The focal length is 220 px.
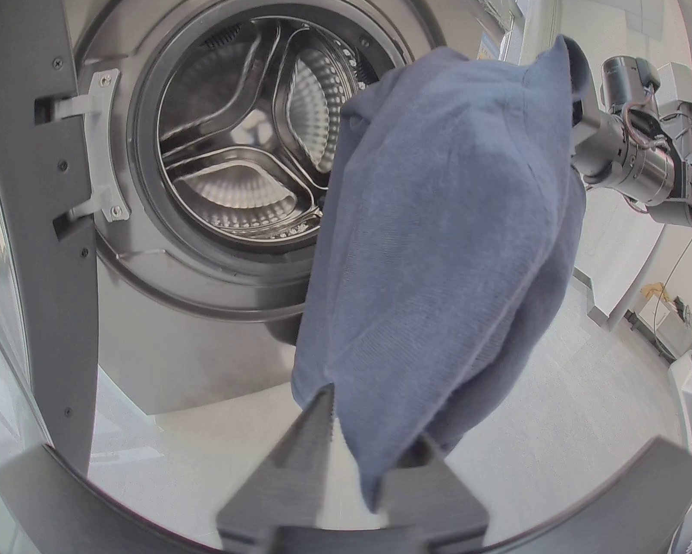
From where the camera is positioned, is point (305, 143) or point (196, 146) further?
point (305, 143)

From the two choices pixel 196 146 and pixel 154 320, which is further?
pixel 196 146

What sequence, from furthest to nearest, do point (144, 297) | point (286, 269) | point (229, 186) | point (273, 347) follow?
point (229, 186), point (273, 347), point (286, 269), point (144, 297)

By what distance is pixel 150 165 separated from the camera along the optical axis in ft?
0.452

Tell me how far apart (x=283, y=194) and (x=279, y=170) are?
6.4 cm

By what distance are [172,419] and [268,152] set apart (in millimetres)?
582

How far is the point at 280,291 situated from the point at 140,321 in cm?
18.5

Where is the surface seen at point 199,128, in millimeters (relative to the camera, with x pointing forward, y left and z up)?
(328, 282, 282)

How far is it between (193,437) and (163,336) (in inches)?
9.73

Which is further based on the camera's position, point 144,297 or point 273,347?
point 273,347

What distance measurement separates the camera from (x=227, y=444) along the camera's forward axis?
0.331 metres

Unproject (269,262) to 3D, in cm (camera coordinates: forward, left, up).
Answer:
(27.6, 9.8, 1.7)

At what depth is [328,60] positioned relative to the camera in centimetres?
36.2

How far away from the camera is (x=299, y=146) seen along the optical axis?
449 millimetres

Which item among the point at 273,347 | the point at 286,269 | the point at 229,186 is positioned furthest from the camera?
the point at 229,186

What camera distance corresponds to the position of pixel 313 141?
473mm

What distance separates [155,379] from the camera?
0.265m

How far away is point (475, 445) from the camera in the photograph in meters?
0.405

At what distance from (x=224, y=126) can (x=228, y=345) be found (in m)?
0.398

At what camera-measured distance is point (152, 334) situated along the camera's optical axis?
0.224 metres

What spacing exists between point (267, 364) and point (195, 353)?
138mm

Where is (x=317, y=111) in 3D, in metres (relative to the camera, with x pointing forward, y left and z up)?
(0.437, 0.067, 0.379)

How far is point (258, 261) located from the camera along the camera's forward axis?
10.62 inches
